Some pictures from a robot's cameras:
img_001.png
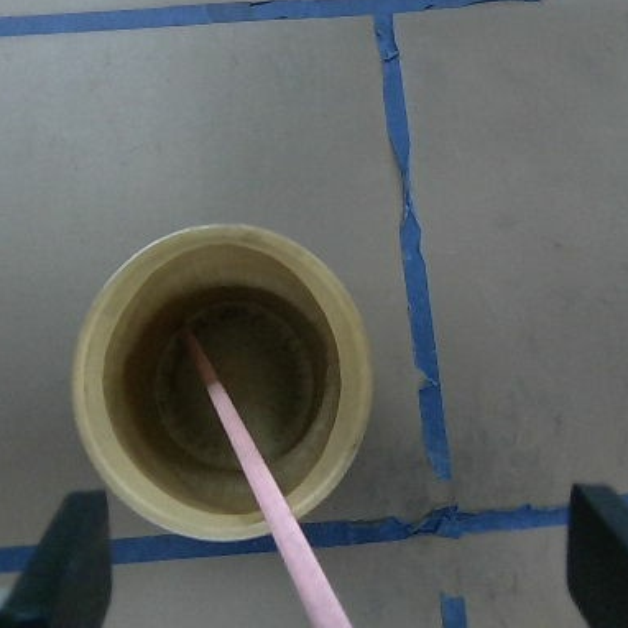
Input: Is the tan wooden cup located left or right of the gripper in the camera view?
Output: left
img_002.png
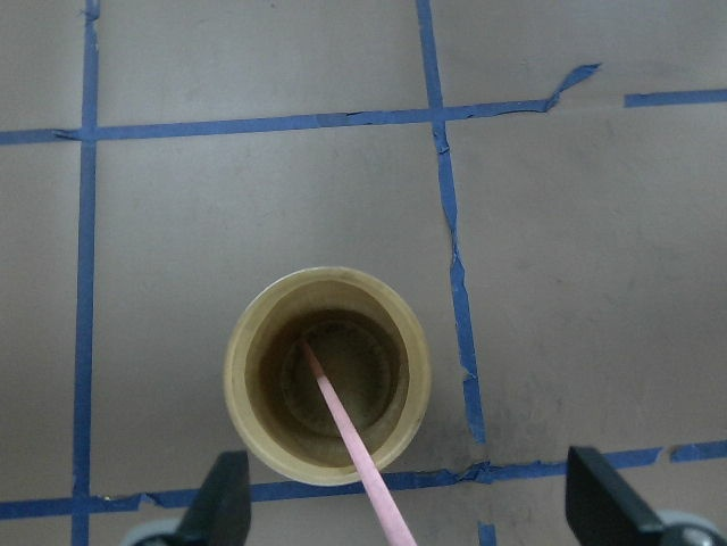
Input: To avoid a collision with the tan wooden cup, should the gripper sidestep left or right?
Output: right
